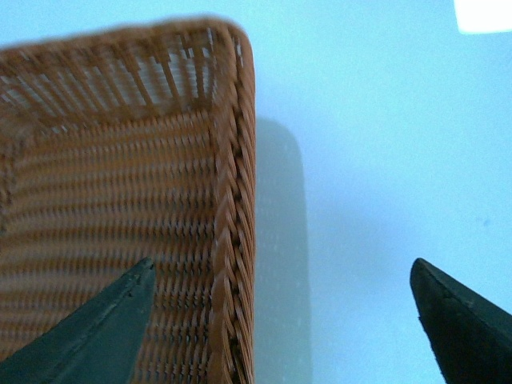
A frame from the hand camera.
Figure out the distance from the fingertips to the brown basket at (232, 239). Report lengths in cm. Leave out the unit.
5.6
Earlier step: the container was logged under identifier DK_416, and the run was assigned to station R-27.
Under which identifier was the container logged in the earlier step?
DK_416.
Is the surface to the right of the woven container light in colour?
Yes, it is.
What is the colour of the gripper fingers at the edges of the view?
Black.
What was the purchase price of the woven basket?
Cannot be determined from the photo.
